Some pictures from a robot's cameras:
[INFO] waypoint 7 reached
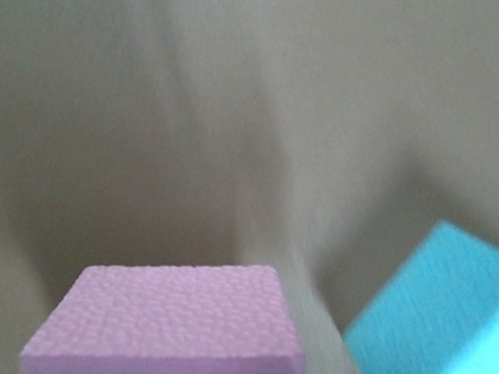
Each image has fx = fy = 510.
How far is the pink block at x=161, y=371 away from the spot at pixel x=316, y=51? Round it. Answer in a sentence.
That's roughly 0.12 meters.
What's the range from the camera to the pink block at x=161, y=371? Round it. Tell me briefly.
About 0.11 meters.
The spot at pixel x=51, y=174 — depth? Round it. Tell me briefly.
0.18 meters from the camera.
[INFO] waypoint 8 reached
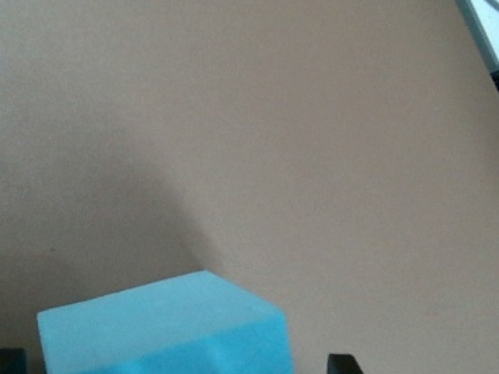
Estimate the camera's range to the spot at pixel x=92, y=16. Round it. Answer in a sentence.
It's 0.17 meters away.
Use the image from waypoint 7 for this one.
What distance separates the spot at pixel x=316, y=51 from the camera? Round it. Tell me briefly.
Estimated at 0.18 meters.
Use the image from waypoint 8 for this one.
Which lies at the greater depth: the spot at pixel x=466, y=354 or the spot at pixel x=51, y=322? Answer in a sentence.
The spot at pixel x=466, y=354 is the farther one.
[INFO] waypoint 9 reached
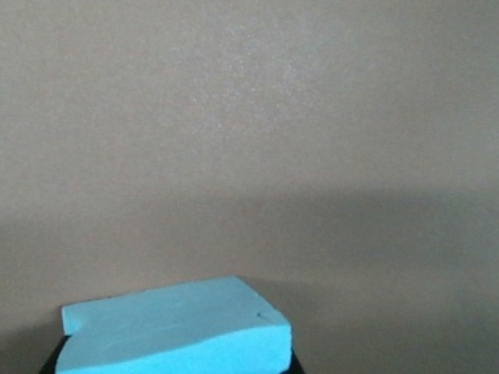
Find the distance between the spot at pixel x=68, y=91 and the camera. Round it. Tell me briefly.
Roughly 0.16 meters from the viewpoint.
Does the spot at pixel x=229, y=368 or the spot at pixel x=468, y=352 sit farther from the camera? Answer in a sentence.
It's the spot at pixel x=468, y=352.
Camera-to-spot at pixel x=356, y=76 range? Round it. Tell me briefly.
About 0.20 meters from the camera.
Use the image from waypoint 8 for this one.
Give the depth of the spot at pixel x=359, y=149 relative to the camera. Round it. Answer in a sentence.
Its depth is about 0.22 meters.
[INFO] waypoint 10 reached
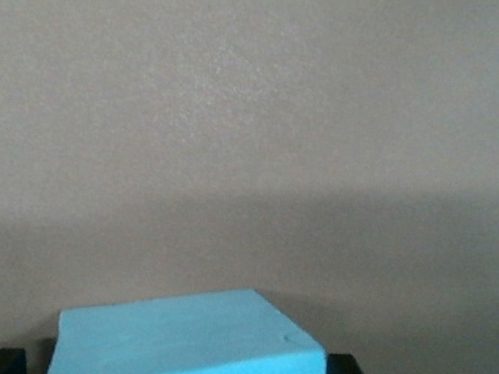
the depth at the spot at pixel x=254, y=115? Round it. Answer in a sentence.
The spot at pixel x=254, y=115 sits about 0.17 meters away.
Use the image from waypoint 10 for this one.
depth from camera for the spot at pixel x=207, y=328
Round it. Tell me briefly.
0.14 meters or so.
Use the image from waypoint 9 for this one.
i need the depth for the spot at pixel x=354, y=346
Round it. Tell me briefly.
0.20 meters.
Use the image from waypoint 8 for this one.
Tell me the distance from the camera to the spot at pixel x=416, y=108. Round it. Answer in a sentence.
The spot at pixel x=416, y=108 sits about 0.23 meters away.
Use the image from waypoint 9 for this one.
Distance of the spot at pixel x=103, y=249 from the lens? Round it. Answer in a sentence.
That's 0.17 meters.
